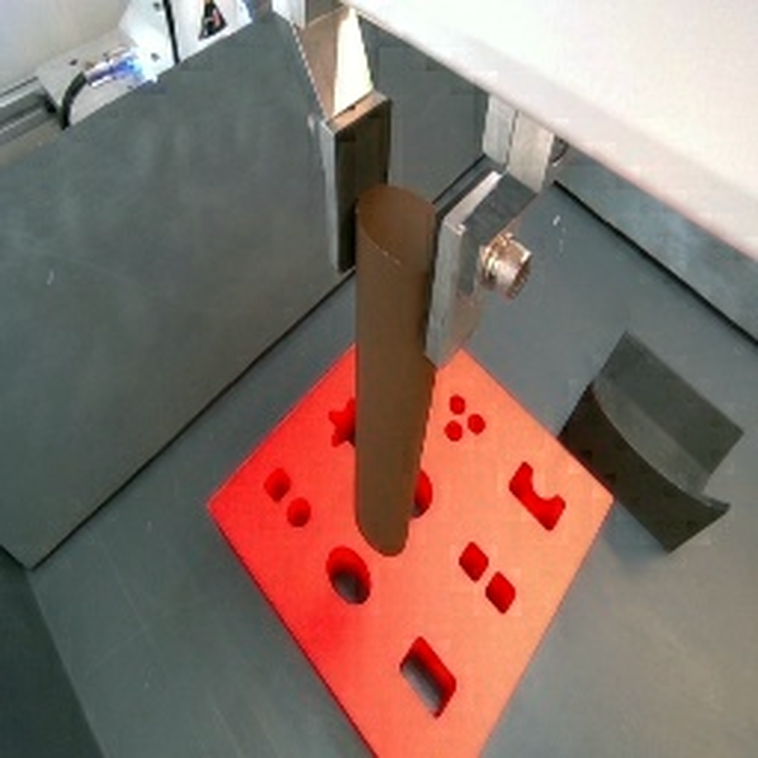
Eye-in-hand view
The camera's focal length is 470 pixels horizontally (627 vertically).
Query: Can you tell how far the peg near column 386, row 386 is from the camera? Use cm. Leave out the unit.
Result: 17.2
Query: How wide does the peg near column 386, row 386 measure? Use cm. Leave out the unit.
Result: 3.0
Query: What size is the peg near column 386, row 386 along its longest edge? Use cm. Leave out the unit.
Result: 16.0
